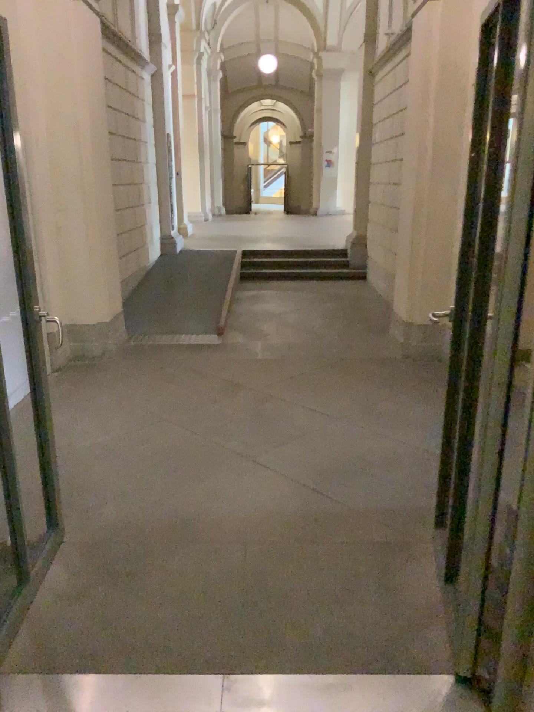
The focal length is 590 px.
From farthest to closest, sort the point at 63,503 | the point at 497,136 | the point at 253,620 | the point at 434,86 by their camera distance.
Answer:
the point at 434,86
the point at 63,503
the point at 253,620
the point at 497,136

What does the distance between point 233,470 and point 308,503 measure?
1.71 feet

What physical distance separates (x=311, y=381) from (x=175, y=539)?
7.15 feet

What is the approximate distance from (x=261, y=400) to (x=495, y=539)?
254 centimetres

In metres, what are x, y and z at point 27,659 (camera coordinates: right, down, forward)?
(-0.80, 1.05, 1.99)

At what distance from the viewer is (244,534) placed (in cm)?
269

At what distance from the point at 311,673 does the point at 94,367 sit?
3429 millimetres

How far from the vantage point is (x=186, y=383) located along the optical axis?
4.55 metres

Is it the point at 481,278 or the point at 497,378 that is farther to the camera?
the point at 481,278

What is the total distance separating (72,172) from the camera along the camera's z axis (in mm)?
4926

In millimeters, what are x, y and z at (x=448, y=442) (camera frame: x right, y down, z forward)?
(762, 394, 2469)

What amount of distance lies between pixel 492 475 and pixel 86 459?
7.91 ft

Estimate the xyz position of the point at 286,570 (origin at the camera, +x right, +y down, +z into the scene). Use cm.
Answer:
(9, 92, 245)

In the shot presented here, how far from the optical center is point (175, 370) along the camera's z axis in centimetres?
482

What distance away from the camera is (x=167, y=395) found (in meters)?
4.34

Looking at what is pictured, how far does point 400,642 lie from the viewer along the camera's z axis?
2.06 meters

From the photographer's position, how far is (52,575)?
241 centimetres

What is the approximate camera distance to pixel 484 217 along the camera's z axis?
1909 mm

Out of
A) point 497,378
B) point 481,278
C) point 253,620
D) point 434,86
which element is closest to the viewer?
point 497,378

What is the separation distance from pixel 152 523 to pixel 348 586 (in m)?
0.97

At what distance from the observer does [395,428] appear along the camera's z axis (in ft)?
12.5

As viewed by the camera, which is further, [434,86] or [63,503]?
[434,86]
